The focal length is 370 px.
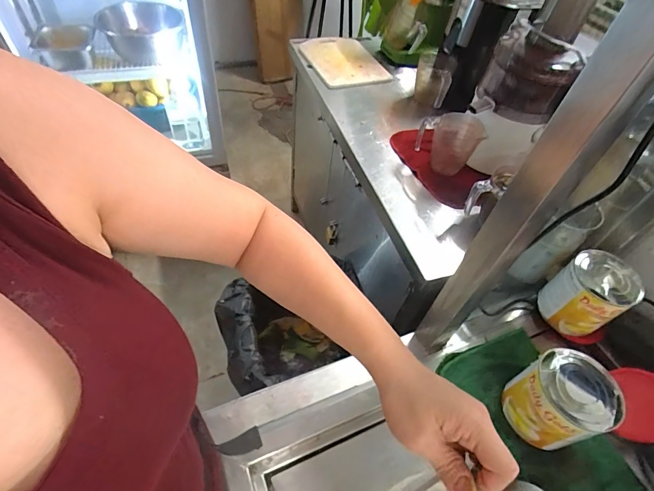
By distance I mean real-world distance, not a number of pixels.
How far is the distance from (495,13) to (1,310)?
1026 mm

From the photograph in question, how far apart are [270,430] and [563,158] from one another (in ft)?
1.537

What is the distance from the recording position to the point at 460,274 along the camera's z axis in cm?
46.2

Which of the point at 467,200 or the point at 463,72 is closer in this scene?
the point at 467,200

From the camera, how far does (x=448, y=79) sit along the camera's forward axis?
3.131 ft

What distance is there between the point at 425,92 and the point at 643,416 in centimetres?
86.2

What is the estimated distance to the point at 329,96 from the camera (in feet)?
3.450

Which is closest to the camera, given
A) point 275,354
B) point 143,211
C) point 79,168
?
point 79,168

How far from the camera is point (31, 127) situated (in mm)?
174

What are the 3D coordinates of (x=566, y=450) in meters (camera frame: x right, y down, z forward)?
(0.330, 0.282, 0.506)

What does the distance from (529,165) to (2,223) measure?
1.244 feet

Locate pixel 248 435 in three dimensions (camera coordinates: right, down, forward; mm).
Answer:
(-90, 218, 421)

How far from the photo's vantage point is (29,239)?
173mm

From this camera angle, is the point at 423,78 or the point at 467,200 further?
the point at 423,78

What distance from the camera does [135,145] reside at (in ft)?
0.760

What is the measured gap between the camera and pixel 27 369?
17.5 centimetres

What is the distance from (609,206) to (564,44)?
11.73 inches

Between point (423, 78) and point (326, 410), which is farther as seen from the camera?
point (423, 78)

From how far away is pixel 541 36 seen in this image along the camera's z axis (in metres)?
0.663

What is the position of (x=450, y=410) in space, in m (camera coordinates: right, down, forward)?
(0.087, 0.116, 0.259)

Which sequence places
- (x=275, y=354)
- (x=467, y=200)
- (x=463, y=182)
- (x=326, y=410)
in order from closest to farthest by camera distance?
(x=326, y=410), (x=467, y=200), (x=463, y=182), (x=275, y=354)

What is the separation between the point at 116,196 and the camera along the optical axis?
8.66 inches

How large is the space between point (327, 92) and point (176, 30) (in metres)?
0.617
